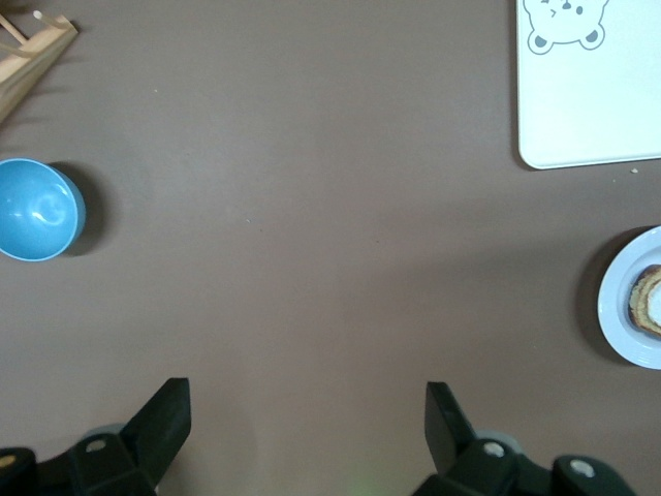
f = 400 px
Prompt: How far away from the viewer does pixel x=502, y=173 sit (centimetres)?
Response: around 57.1 cm

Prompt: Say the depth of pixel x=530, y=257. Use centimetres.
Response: around 59.2 cm

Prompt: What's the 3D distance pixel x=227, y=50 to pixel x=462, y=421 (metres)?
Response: around 0.562 m

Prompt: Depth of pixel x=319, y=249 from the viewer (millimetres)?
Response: around 587 mm

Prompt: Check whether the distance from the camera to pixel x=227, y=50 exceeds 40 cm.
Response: yep

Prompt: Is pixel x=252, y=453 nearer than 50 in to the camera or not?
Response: yep

